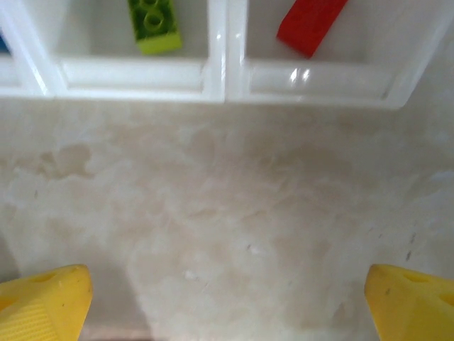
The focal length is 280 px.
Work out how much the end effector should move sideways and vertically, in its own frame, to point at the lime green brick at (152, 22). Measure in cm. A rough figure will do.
left 5cm, then up 8cm
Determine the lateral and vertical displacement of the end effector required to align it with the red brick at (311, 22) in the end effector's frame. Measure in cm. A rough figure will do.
right 6cm, then up 8cm
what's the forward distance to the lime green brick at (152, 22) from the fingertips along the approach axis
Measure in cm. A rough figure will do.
approx. 16cm
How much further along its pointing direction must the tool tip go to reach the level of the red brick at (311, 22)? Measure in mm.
approx. 152mm
